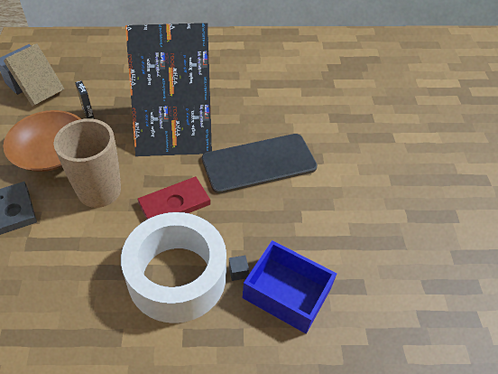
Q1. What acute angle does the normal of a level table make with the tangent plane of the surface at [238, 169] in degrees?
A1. approximately 90°

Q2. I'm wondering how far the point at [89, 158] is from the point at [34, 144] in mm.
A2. approximately 177 mm

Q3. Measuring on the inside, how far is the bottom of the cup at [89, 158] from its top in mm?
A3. approximately 91 mm

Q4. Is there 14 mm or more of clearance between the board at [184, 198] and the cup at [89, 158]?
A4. yes

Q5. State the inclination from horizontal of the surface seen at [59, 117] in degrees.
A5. approximately 53°

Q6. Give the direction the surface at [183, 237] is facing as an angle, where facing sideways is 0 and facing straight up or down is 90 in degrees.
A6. approximately 0°

